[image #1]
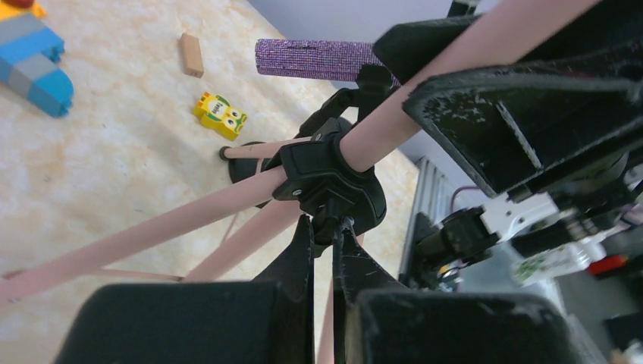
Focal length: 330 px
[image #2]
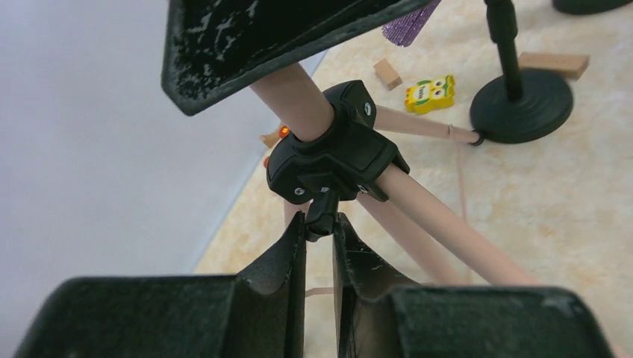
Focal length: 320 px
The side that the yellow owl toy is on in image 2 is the right.
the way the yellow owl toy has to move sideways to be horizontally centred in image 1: right.
